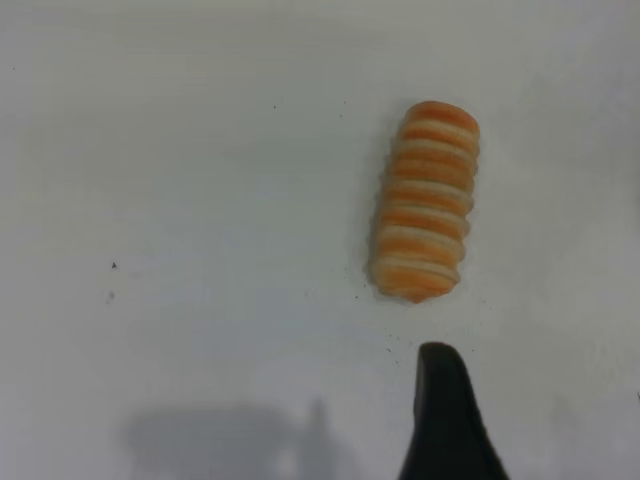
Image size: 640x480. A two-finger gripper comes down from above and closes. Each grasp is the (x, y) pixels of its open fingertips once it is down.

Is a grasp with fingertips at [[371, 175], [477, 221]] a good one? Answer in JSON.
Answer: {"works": true}

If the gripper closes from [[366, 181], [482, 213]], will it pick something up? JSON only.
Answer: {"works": true}

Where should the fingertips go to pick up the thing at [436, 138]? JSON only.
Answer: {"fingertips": [[366, 189], [479, 219]]}

